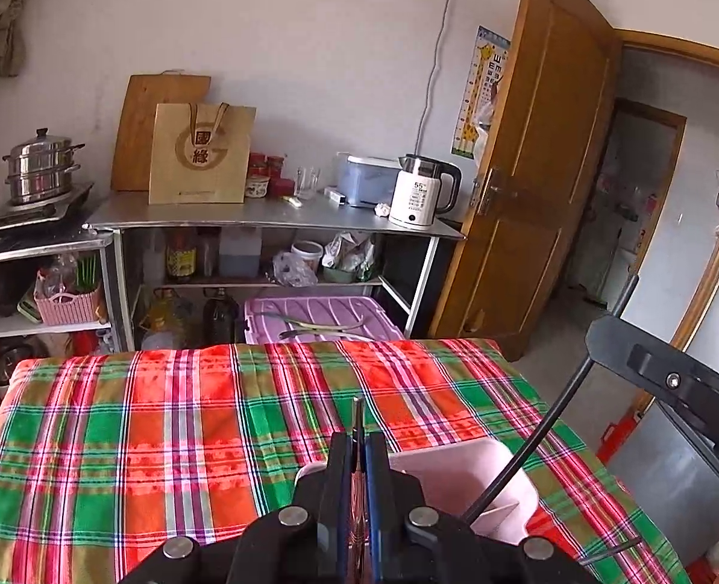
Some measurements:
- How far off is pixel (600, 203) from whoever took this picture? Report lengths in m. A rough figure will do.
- Its depth is about 2.97 meters.
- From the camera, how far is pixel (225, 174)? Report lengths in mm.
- Around 1070 millimeters.
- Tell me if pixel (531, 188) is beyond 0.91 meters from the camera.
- Yep.
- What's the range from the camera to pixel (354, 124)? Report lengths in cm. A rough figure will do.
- The depth is 140 centimeters.
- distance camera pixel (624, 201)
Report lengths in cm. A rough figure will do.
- Somewhere near 305 centimeters.
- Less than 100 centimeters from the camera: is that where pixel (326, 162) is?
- Nope.
